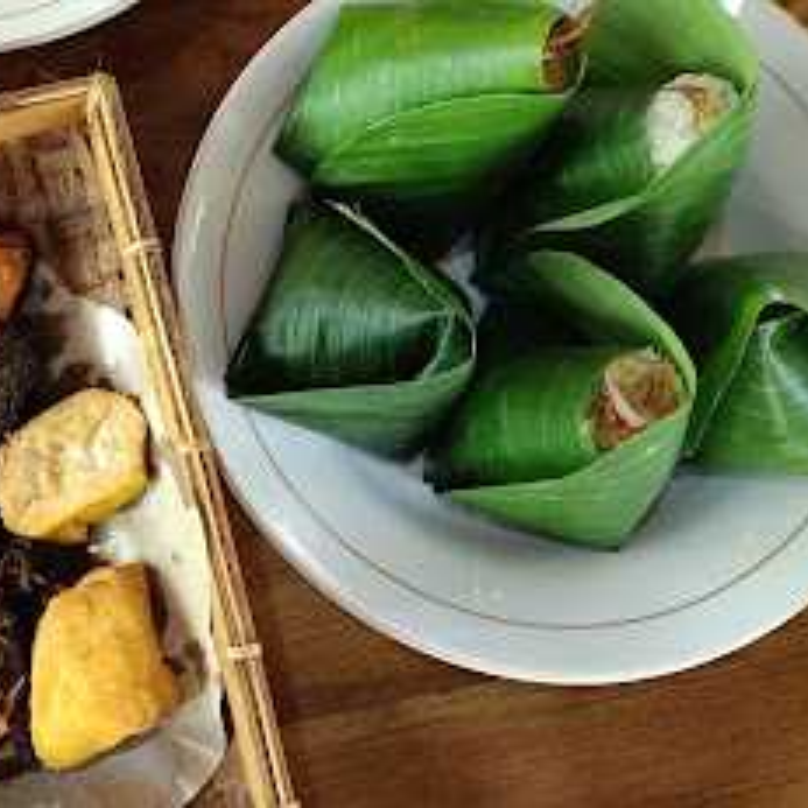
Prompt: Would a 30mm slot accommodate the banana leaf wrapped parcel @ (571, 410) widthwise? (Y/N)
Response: N.

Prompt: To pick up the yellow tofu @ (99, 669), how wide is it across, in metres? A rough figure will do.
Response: 0.04

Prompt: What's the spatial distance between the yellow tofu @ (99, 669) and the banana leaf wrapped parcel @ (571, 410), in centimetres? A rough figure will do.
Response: 15

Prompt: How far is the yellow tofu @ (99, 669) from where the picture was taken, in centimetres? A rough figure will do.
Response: 87

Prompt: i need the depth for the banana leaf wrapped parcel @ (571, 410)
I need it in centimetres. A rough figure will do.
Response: 86

